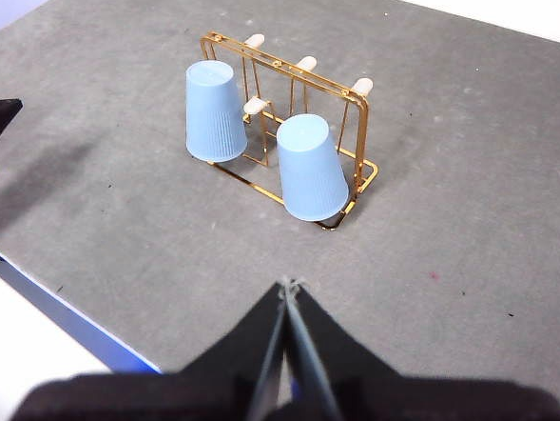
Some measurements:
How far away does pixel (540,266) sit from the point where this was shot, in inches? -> The depth is 19.5 inches.
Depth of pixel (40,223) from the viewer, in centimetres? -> That's 57.6 centimetres.
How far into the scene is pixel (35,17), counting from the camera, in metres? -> Estimated at 0.852 metres.
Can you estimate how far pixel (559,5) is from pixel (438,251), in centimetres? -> Somewhere around 49.0 centimetres.
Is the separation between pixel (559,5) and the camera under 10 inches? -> nope
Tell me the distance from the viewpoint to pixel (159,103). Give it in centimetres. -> Close to 69.5 centimetres.
